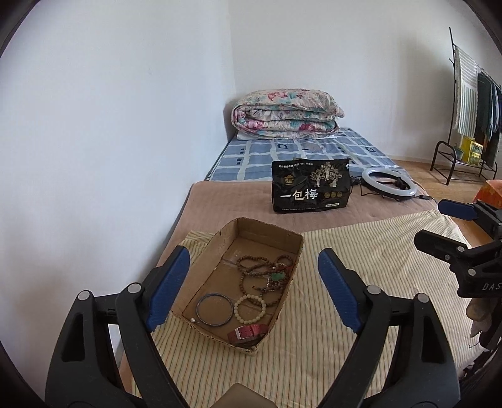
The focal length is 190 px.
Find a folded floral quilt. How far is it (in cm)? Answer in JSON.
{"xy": [285, 115], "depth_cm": 114.9}
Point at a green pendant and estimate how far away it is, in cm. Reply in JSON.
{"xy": [276, 276], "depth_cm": 35.4}
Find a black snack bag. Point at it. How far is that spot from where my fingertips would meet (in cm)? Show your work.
Where the fingertips would meet: at (251, 248), depth ≈ 13.1 cm
Black snack bag: at (310, 188), depth ≈ 53.7 cm
Ahead = object depth − fingertip depth = 53.7 − 13.1 = 40.6 cm
Right of the fingertips ≈ 16.9 cm
Down from the fingertips ≈ -6.1 cm
Distance = √(ahead² + right² + down²) = √(40.6² + 16.9² + (-6.1)²) = 44.4 cm
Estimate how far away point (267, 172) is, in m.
0.800
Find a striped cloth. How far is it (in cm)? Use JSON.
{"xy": [308, 293], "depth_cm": 33.6}
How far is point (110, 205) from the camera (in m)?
0.295
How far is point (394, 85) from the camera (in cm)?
125.0
